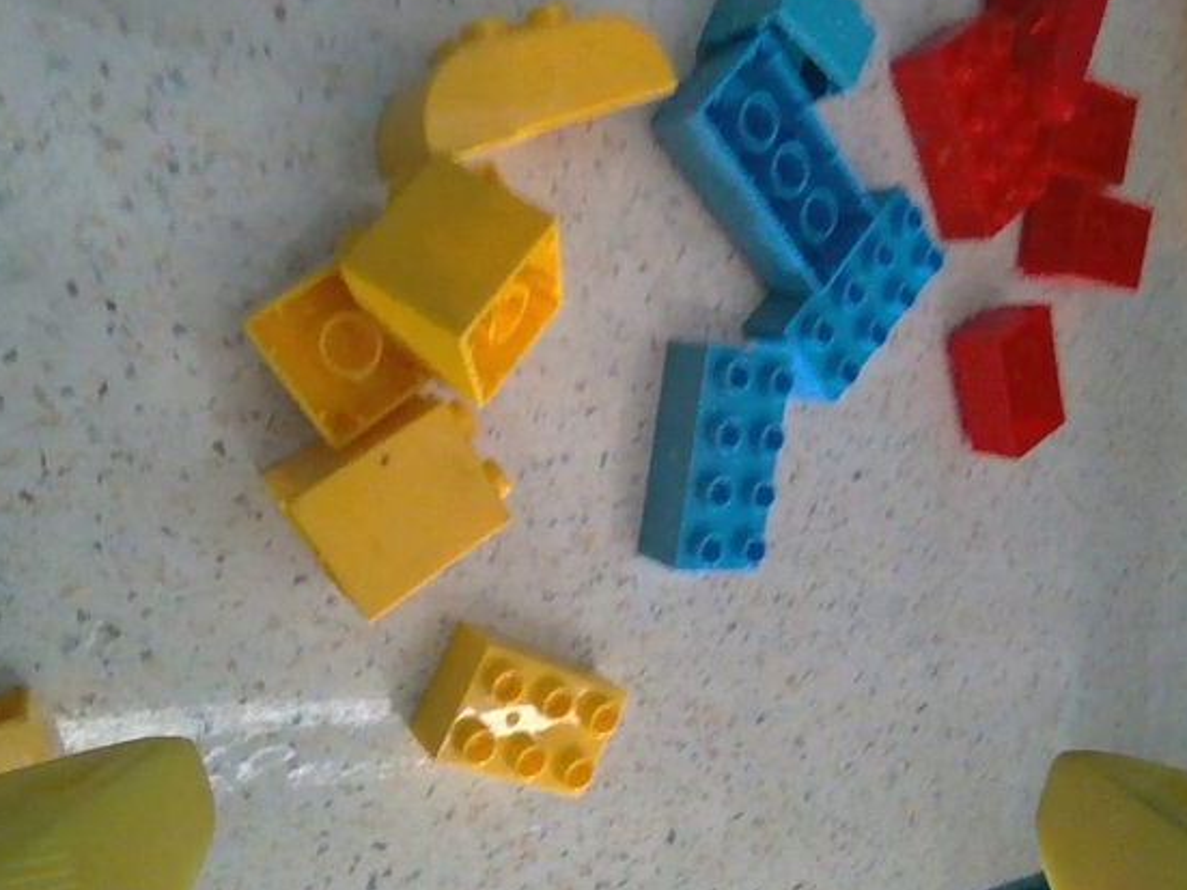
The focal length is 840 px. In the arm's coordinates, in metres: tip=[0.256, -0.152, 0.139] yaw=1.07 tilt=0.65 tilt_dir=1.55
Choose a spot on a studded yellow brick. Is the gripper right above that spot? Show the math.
Studded yellow brick: pixel (507, 85)
Spot straight below the gripper: (362, 574)
Offset right in the image ≈ 0.034 m
Offset up in the image ≈ 0.098 m
Image right, in the arm's axes = (cos(yaw), sin(yaw)) = (cos(1.07), sin(1.07)) = (0.480, 0.877)
Image up, in the arm's axes = (-sin(yaw), cos(yaw)) = (-0.877, 0.480)
Move = offset right × image right + offset up × image up = 0.034 × (0.480, 0.877) + 0.098 × (-0.877, 0.480) = (-0.070, 0.077) m
Target = tip + move = (0.256, -0.152) + (-0.070, 0.077) = (0.186, -0.075) m
Distance to move = √((-0.070)² + 0.077²) = 0.104 m
Lined up (within 0.02 m)? 0.104 ≥ 0.02, so no
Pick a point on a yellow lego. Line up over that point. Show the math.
Yellow lego: pixel (507, 714)
Spot straight below the gripper: (362, 574)
Offset right in the image ≈ 0.038 m
Offset up in the image ≈ -0.046 m
Image right, in the arm's axes = (cos(yaw), sin(yaw)) = (cos(1.07), sin(1.07)) = (0.480, 0.877)
Image up, in the arm's axes = (-sin(yaw), cos(yaw)) = (-0.877, 0.480)
Move = offset right × image right + offset up × image up = 0.038 × (0.480, 0.877) + (-0.046) × (-0.877, 0.480) = (0.059, 0.011) m
Target = tip + move = (0.256, -0.152) + (0.059, 0.011) = (0.315, -0.141) m
Distance to move = √(0.059² + 0.011²) = 0.060 m
Lined up before the move (within 0.02 m)? 0.060 ≥ 0.02, so no
